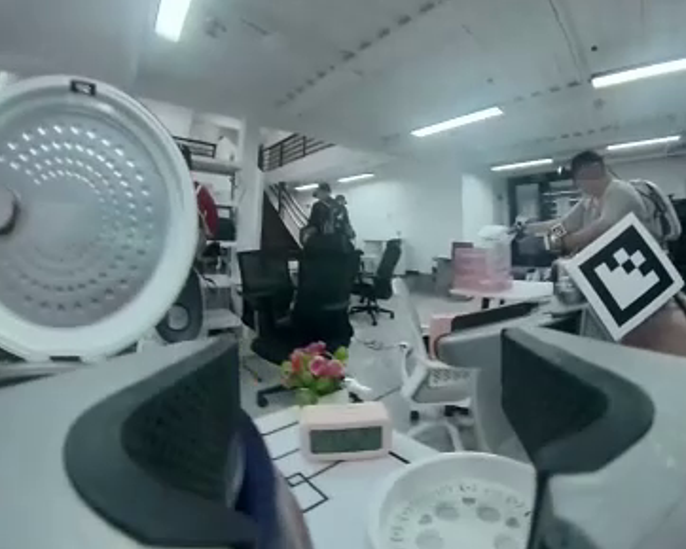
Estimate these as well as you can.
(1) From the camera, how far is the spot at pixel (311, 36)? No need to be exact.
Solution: 2.0 meters.
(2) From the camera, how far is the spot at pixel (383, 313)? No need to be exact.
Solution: 4.1 meters.
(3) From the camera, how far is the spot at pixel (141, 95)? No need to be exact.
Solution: 2.5 meters.
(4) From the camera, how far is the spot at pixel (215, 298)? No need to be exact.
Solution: 3.5 meters.
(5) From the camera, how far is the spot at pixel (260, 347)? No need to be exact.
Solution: 1.8 meters.
